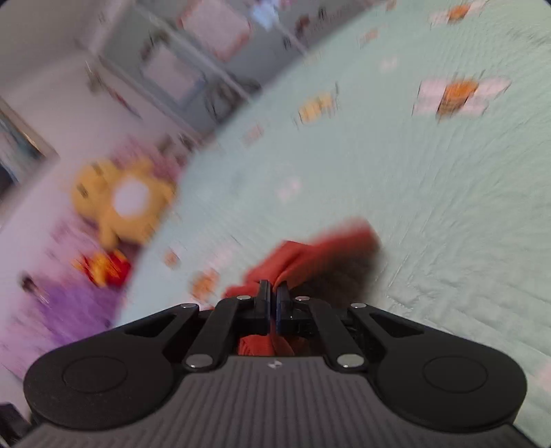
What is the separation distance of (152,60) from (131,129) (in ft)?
2.398

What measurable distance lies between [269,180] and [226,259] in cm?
17.7

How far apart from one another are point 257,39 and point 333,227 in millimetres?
2133

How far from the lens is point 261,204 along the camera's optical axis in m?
0.464

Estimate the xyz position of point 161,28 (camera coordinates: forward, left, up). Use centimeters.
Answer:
(162.7, 103.5, 176.4)

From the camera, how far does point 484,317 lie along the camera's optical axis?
12.4 cm

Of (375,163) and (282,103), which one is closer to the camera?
(375,163)

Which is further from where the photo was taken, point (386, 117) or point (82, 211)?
point (82, 211)

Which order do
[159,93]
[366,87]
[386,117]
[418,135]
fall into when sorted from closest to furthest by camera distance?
[418,135], [386,117], [366,87], [159,93]

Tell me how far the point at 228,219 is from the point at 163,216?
0.710m

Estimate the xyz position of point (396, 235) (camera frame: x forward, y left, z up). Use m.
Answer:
(0.224, -0.113, -0.010)

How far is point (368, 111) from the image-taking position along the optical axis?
0.389 meters

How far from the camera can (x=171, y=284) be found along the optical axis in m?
0.565

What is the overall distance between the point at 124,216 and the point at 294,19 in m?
1.899

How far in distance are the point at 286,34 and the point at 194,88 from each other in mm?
977

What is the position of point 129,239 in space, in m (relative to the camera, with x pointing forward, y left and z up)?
(1.195, 0.774, -0.075)

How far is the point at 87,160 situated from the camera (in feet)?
4.797

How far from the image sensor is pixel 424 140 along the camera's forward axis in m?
0.262

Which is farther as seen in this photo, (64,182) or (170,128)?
(170,128)

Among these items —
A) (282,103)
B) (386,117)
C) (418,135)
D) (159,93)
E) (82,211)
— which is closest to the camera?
(418,135)

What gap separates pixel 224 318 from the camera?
82 mm

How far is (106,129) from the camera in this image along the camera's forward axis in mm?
1655

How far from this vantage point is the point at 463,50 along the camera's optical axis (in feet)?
0.925
